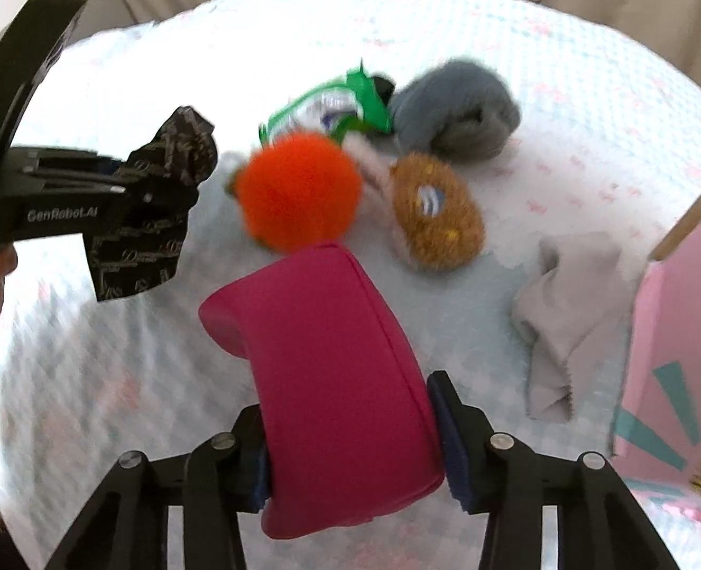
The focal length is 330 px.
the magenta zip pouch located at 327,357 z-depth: 9.7 centimeters
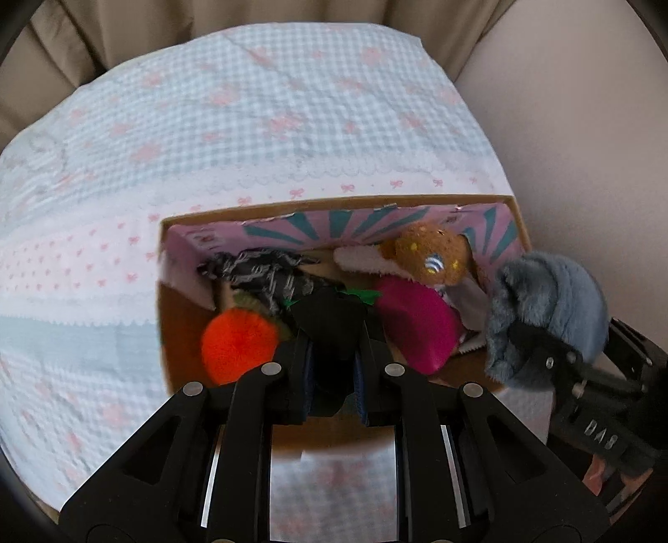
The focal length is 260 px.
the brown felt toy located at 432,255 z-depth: 20.3 centimeters
